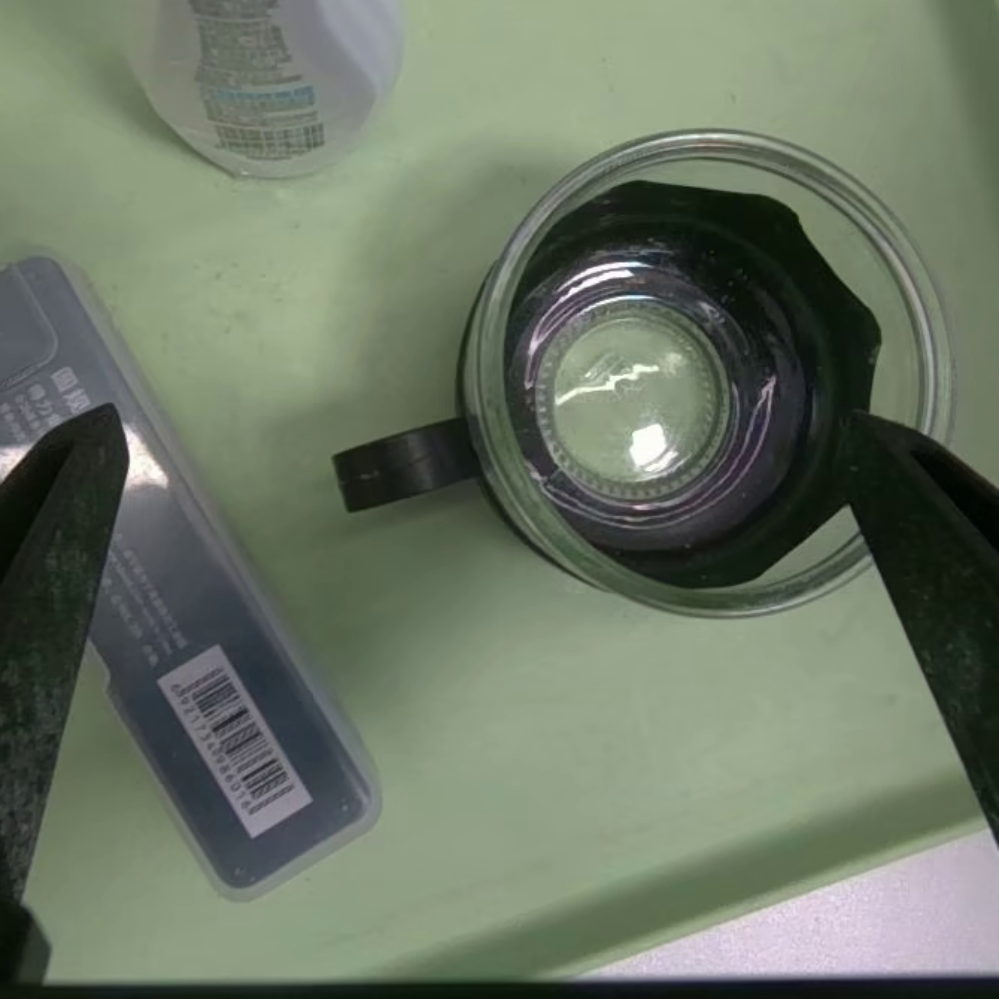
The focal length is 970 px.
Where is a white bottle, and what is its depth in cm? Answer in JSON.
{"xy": [266, 45], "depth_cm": 13.5}
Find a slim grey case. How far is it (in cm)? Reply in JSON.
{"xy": [139, 580], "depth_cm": 17.6}
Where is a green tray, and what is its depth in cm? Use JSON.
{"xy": [498, 759], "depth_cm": 19.4}
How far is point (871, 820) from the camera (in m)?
0.197
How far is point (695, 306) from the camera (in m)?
0.187
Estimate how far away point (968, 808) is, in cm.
19.6
